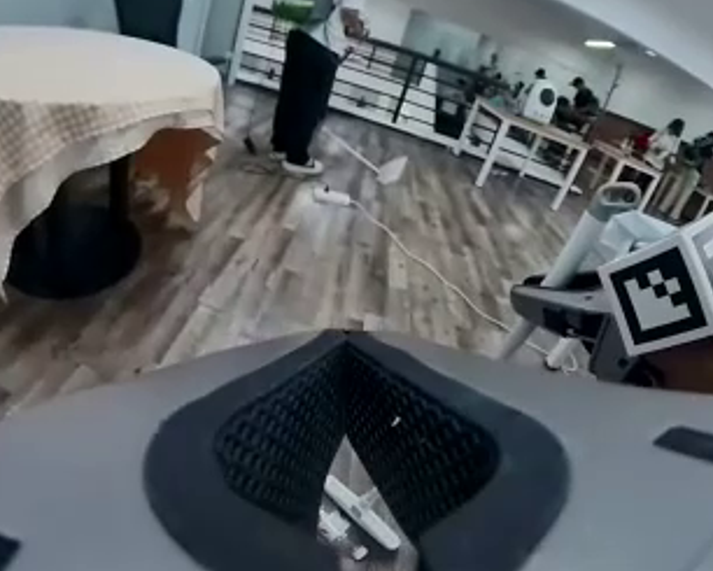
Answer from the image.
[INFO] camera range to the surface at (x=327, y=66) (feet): 6.1
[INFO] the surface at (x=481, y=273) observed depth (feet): 6.6
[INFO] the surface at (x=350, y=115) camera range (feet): 12.6
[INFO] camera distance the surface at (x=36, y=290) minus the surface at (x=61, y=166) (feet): 1.3
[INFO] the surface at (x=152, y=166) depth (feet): 4.3
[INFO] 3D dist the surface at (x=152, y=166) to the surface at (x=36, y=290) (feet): 2.2
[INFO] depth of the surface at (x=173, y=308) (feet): 3.9
